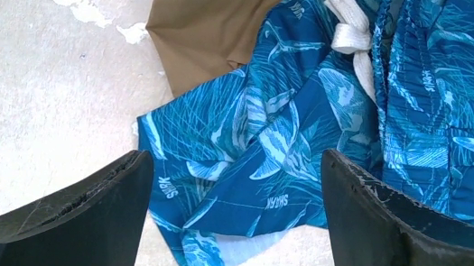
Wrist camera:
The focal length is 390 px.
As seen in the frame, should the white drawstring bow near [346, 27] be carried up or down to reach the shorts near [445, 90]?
down
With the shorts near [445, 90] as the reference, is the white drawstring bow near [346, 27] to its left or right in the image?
left
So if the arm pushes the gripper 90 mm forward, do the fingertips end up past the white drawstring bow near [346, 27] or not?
No
